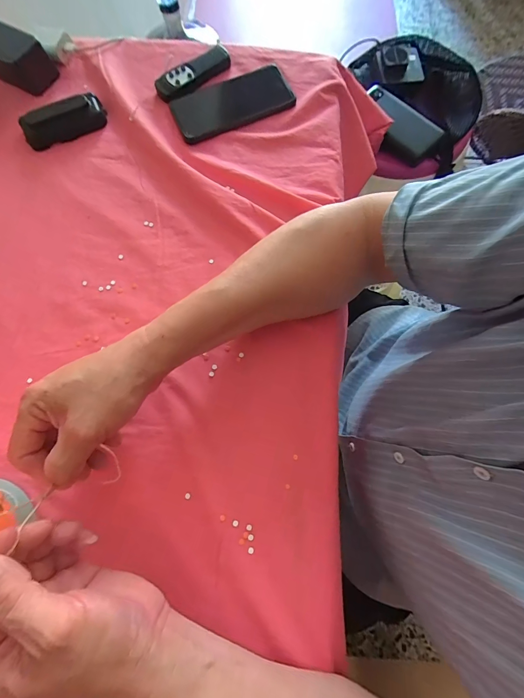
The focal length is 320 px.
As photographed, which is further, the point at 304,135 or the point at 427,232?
the point at 304,135

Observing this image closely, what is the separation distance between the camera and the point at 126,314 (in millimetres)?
371

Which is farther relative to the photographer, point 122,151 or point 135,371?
point 122,151

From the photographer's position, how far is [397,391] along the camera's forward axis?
13.65 inches

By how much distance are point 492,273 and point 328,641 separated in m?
0.347

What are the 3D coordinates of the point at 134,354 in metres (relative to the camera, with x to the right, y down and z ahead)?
(-0.102, 0.003, 0.259)

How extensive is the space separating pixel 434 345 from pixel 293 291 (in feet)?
0.611

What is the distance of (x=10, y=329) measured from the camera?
0.372m

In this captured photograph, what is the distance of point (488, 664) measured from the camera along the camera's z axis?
22.4cm

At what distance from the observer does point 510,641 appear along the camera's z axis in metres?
0.211

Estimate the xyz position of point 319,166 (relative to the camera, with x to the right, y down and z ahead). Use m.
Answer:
(0.076, -0.241, 0.408)

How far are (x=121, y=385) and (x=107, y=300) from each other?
0.167 meters

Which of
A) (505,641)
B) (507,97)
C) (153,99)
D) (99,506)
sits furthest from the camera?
(507,97)

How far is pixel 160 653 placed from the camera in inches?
9.00

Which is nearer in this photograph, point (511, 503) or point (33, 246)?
point (511, 503)

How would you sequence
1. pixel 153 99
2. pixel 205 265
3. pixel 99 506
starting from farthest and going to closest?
pixel 153 99, pixel 205 265, pixel 99 506

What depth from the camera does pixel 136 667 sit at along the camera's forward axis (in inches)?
8.50

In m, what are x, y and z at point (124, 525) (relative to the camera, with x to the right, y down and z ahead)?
(-0.133, 0.170, 0.326)

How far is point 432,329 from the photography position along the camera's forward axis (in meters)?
0.356

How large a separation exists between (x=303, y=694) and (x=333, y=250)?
1.163 feet

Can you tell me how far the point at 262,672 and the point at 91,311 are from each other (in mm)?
368

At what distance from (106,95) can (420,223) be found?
1.535ft

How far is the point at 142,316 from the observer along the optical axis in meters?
0.370
